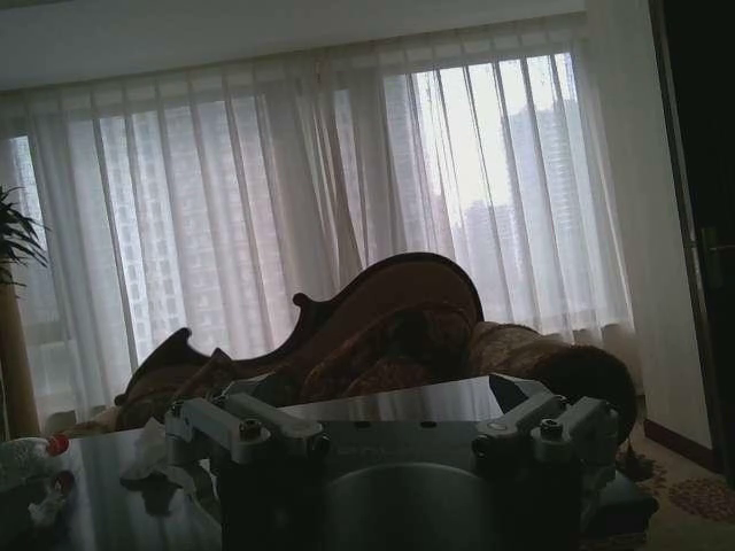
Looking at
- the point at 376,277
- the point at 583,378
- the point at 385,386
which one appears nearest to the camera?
the point at 583,378

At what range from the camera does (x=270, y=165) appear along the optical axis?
8.539ft

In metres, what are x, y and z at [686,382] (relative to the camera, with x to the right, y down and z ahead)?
(1.366, 0.444, 1.870)

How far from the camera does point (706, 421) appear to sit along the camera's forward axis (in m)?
1.796

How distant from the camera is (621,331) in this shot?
8.739ft

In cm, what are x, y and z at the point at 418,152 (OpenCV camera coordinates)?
(33.4, -74.3, 264.4)

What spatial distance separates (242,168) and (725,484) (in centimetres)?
266.9

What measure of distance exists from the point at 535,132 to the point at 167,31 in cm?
202.8

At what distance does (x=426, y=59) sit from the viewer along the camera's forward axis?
264.2 centimetres

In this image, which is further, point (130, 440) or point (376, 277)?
point (376, 277)

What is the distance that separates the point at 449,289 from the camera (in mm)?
1969

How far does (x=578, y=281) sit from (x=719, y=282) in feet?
3.280

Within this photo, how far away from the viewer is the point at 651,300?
2013 millimetres

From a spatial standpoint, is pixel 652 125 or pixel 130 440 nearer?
pixel 130 440

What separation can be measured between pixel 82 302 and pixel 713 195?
10.174 feet

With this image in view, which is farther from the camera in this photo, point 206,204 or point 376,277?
point 206,204

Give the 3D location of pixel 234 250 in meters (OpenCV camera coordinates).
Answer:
(-0.736, -0.157, 2.600)

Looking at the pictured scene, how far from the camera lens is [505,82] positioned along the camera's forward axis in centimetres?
263.9

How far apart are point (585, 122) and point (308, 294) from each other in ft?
6.349

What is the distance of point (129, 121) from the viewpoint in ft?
8.464

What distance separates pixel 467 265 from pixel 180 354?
162.5cm

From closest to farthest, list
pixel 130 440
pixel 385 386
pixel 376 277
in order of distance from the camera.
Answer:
pixel 130 440 → pixel 385 386 → pixel 376 277

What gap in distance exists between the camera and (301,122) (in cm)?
260.8
